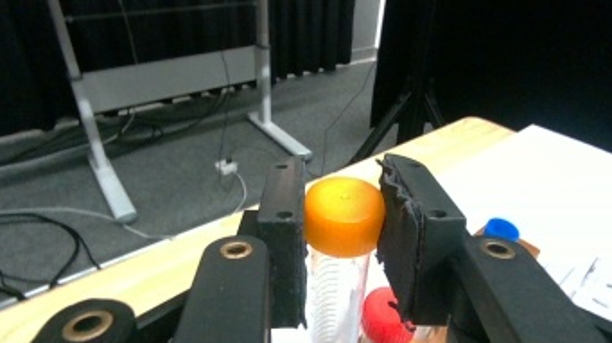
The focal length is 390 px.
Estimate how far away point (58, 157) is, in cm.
161.2
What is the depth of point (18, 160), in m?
1.564
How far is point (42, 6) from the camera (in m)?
1.566
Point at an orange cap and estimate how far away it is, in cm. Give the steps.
Location: (345, 211)
Edges: (345, 178), (345, 257)
Apparent size = 257 - 178 = 79 px
Real size ~ 2.0 cm
Distance = focal length * real size / apparent size = 390 * 2.0 / 79 = 9.9 cm
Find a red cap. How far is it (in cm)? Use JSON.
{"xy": [384, 327], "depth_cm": 14.3}
